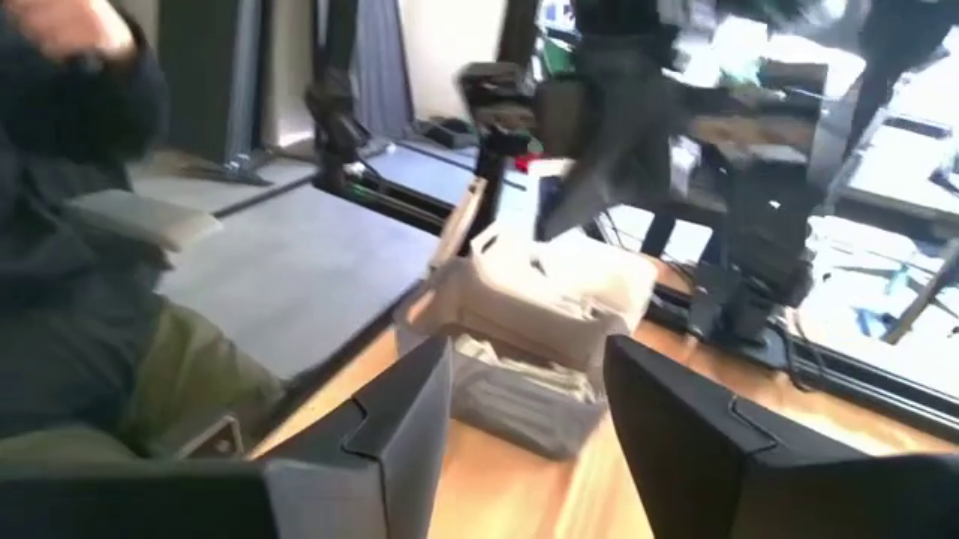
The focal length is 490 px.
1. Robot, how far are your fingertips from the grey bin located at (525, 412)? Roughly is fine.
309 millimeters
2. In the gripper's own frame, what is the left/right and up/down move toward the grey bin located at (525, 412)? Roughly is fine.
right by 19 millimeters, then down by 194 millimeters
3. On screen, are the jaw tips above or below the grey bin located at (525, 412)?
above
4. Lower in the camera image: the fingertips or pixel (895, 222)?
the fingertips
